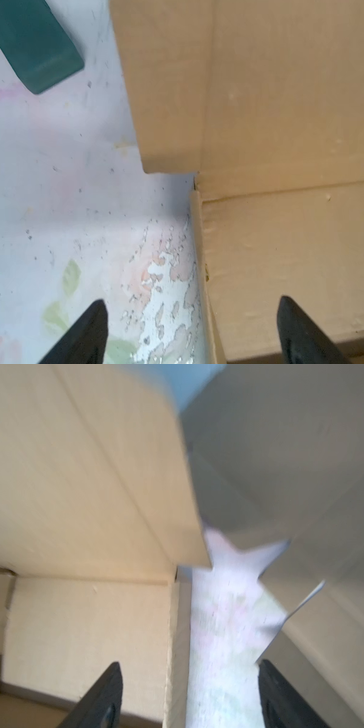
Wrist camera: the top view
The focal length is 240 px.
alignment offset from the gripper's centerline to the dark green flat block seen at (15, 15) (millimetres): 197 to the left and 111 up
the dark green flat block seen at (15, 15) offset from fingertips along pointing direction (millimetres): 263
